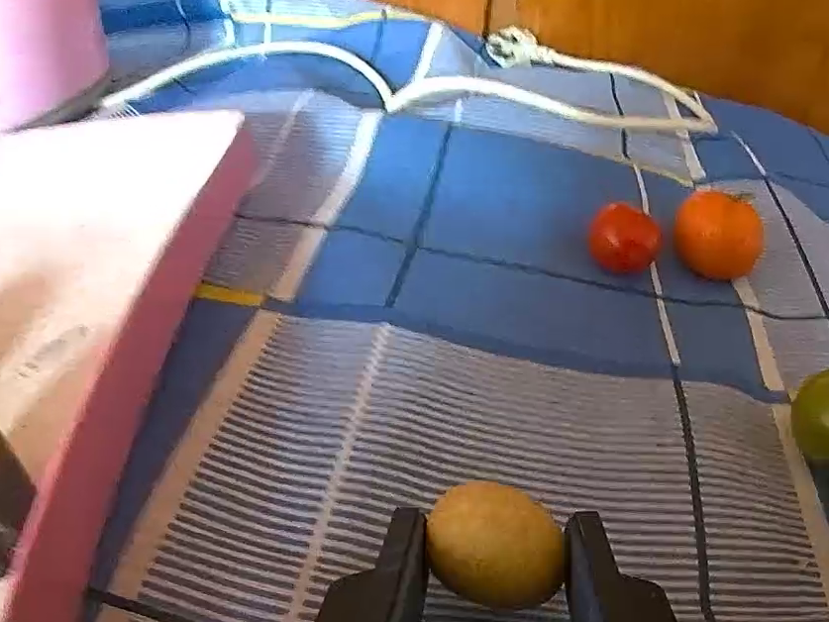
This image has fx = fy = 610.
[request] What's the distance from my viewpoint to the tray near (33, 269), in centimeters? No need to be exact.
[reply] I'd say 18 centimeters.
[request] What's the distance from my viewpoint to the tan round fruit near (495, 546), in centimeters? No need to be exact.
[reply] I'd say 11 centimeters.
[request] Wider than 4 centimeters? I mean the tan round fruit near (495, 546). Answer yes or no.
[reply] No
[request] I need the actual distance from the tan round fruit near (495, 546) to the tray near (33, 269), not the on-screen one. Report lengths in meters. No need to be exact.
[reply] About 0.20 meters, straight-line.
